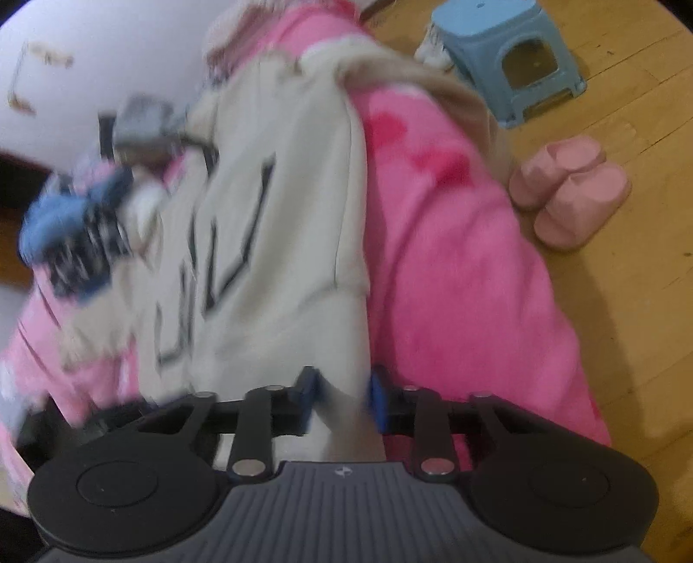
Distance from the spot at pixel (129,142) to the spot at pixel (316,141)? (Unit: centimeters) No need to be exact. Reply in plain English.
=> The distance from the spot at pixel (316,141) to the spot at pixel (129,142) is 74 centimetres.
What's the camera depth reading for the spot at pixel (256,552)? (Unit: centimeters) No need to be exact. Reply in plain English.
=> Relative to the camera, the spot at pixel (256,552) sits at a depth of 4 centimetres.
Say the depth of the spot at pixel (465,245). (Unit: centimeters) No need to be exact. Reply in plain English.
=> By my estimate, the spot at pixel (465,245) is 17 centimetres from the camera.
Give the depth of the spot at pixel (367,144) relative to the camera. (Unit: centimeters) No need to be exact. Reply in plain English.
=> In camera coordinates, the spot at pixel (367,144) has a depth of 23 centimetres.
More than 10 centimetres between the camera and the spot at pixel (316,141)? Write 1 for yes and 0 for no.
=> 1
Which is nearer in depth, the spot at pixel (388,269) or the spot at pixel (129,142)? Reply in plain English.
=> Of the spot at pixel (388,269) and the spot at pixel (129,142), nearest the camera position is the spot at pixel (388,269).
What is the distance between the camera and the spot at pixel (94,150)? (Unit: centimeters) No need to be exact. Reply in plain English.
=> The distance from the camera to the spot at pixel (94,150) is 79 centimetres.
